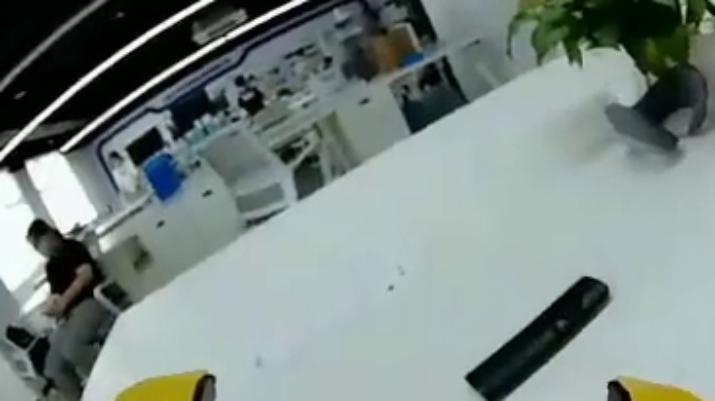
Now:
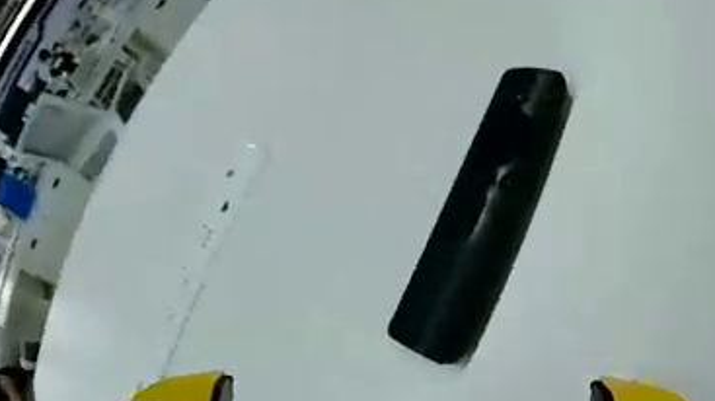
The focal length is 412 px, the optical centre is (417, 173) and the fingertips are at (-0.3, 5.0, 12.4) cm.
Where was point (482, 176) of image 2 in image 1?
[550, 321]
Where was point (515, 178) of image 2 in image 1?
[564, 329]
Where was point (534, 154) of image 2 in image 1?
[577, 323]
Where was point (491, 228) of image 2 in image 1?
[541, 347]
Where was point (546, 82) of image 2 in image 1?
[599, 291]
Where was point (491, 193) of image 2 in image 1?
[549, 332]
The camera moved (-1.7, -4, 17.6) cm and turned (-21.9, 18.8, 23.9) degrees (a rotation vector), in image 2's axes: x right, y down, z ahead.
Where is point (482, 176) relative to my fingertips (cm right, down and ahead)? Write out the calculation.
In image 1: (550, 321)
Lens distortion: too large to triangulate
Depth by eye ≈ 20.1 cm
Right of the camera = (x - centre x) × depth / focal length = (482 - 417) × 20.1 / 412 = 3.2 cm
Down from the camera = (y - centre y) × depth / focal length = (176 - 173) × 20.1 / 412 = 0.1 cm
From the fingertips = (right, down, depth) - fingertips = (3.2, 0.1, 20.1) - (-0.3, 5.0, 12.4) = (3.5, -4.9, 7.7) cm
If I closed now, would that point be between the fingertips? no
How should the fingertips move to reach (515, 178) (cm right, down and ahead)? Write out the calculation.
In image 1: (564, 329)
Lens distortion: too large to triangulate
Depth by eye ≈ 19.4 cm
Right of the camera = (x - centre x) × depth / focal length = (515 - 417) × 19.4 / 412 = 4.6 cm
Down from the camera = (y - centre y) × depth / focal length = (178 - 173) × 19.4 / 412 = 0.2 cm
From the fingertips = (right, down, depth) - fingertips = (4.6, 0.2, 19.4) - (-0.3, 5.0, 12.4) = (4.9, -4.8, 7.0) cm
If I closed now, would that point be between the fingertips? no
